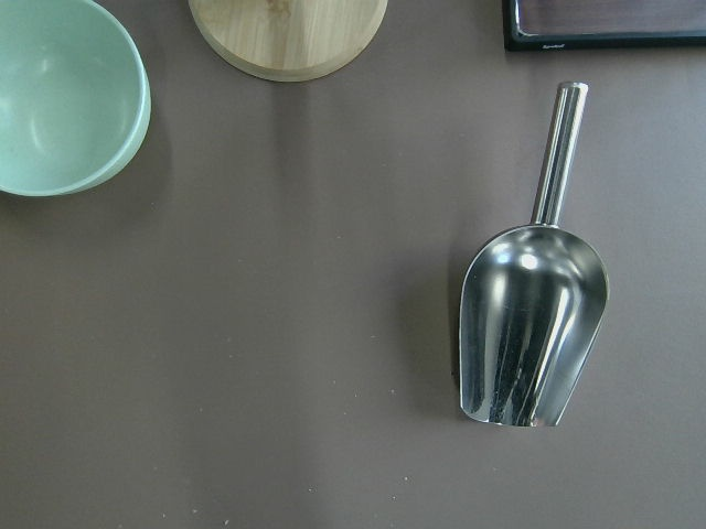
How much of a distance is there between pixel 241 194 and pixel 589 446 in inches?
12.40

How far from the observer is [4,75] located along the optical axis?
0.351m

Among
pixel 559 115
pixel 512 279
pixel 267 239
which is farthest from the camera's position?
pixel 267 239

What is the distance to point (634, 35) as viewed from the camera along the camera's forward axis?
0.373m

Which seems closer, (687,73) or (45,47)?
(45,47)

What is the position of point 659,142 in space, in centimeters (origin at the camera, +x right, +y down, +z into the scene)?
(22.7, -9.0, 38.0)

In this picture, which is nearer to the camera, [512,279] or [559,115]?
[559,115]

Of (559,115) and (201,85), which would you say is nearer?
(559,115)

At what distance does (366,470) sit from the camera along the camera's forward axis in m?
0.370

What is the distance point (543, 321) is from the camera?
35.2 cm

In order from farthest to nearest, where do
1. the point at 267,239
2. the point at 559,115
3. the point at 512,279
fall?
the point at 267,239 → the point at 512,279 → the point at 559,115

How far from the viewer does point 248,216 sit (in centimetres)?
37.6

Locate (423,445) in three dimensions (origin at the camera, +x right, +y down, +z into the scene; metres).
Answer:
(0.050, 0.133, 0.370)

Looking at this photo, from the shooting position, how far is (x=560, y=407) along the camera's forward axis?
0.350 metres

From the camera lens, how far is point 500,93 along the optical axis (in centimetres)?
38.0

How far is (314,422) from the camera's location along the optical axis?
37.1 centimetres

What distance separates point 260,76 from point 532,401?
0.997 ft

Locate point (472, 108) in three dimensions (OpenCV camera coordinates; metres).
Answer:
(0.088, -0.115, 0.380)

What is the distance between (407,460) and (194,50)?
0.341 meters

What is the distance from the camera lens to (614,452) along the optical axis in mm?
371

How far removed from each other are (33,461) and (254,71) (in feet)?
1.072

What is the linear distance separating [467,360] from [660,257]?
166mm

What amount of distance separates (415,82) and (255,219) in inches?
6.18
